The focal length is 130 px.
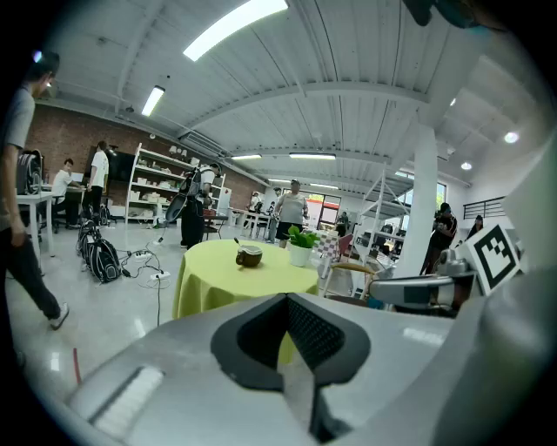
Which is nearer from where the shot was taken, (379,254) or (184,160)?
(379,254)

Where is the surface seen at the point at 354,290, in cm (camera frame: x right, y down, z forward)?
(97.5, 86.8, 151.3)

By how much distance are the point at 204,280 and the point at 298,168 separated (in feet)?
16.072

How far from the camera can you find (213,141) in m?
3.440

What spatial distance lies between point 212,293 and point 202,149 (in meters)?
4.839

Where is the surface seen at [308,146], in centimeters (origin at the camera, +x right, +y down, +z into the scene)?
(69.3, -200.2, 302.2)

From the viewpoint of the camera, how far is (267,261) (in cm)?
59.2

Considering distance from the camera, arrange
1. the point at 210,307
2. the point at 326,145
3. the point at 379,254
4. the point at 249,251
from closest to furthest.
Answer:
the point at 210,307 < the point at 249,251 < the point at 379,254 < the point at 326,145

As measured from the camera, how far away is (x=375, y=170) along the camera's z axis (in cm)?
308.5

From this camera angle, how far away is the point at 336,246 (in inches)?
78.05

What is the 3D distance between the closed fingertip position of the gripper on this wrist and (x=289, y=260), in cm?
57.1

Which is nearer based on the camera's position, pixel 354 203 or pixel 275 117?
pixel 275 117

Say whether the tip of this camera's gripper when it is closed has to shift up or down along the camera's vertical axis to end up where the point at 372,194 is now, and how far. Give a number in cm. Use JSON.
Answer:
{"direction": "up", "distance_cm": 69.1}

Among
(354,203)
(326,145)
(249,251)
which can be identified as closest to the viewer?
(249,251)

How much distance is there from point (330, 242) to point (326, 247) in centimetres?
10.2

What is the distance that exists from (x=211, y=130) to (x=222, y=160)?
146.9cm

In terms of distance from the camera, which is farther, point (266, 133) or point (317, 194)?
point (317, 194)

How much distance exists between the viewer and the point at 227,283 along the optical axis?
347 mm

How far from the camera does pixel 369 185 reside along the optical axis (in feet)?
12.954

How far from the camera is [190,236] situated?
1829mm

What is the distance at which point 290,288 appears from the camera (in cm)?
39.5

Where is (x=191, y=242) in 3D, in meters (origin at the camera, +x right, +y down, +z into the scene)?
(-1.425, 0.277, 1.855)

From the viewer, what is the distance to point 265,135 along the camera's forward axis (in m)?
2.886

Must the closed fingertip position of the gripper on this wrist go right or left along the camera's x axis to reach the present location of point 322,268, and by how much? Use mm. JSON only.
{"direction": "right", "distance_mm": 859}

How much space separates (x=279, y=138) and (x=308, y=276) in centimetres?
337.3

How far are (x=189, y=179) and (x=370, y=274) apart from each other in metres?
2.419

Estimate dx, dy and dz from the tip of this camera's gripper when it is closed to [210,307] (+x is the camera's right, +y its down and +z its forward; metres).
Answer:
(-0.205, 0.174, 0.194)
